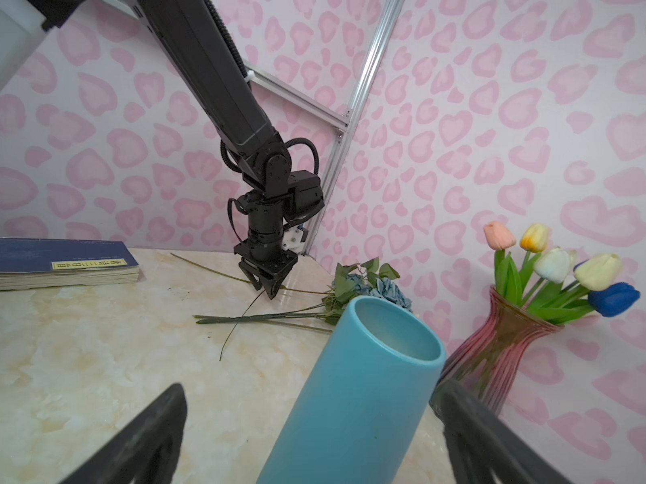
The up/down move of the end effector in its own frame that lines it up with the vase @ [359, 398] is 2.8 inches down.
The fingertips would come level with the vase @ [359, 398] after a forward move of 2.0 inches.
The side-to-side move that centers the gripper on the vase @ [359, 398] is 1.2 inches to the right.
